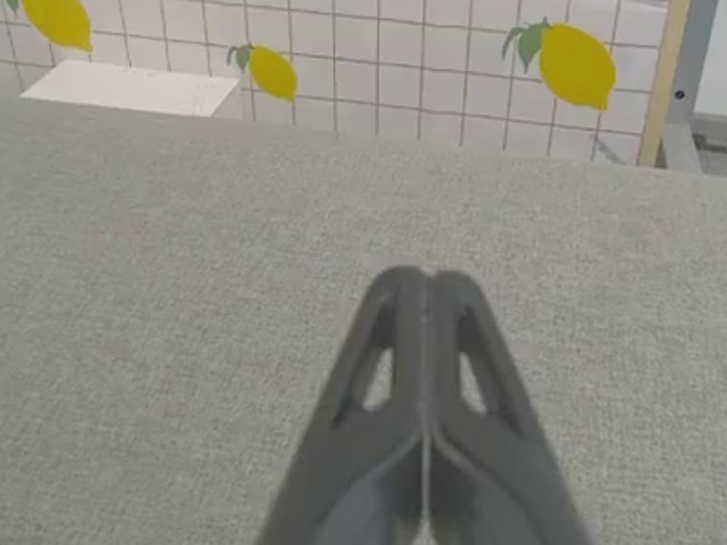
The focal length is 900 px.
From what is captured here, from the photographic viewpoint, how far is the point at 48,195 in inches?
14.90

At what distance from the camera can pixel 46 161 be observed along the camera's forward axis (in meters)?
0.41

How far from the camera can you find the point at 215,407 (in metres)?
0.29

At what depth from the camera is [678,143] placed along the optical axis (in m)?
0.94

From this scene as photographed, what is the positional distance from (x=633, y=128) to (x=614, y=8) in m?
0.12

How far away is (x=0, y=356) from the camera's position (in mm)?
301

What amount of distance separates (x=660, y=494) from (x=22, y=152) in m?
0.31

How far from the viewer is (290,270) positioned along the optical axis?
34.1 centimetres

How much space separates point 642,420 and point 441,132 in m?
0.64

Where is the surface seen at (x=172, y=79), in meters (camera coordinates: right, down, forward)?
(-0.201, -0.202, 0.934)

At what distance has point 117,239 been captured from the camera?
1.163ft

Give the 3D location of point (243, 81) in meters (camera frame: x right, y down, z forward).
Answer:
(-0.126, -0.199, 0.928)

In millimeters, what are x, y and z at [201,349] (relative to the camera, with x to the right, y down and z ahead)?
(-55, 26, 306)

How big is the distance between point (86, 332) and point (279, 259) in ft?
0.25

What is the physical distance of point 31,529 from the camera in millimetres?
253

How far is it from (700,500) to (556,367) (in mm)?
64

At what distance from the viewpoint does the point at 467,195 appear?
0.39m
